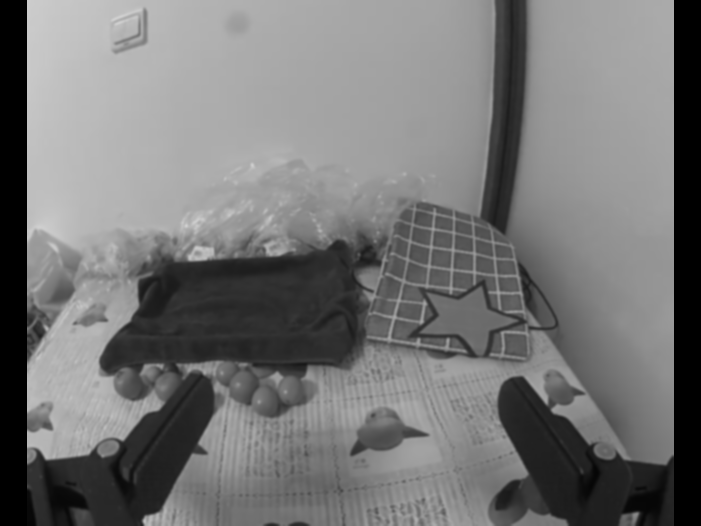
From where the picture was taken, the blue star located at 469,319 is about 18.2 inches away.
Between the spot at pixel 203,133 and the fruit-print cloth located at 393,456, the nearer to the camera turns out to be the fruit-print cloth located at 393,456.
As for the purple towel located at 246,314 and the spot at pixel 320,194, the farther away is the spot at pixel 320,194.
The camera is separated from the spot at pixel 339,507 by 10.2 inches.
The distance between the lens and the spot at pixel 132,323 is 16.7 inches.
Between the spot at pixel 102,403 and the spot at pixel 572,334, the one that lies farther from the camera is the spot at pixel 572,334.
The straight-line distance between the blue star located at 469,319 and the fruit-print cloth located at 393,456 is 9.3 inches.
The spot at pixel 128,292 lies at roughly 21.8 inches from the camera.
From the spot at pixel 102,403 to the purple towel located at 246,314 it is 10.5 inches.
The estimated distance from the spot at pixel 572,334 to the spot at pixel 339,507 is 20.2 inches.
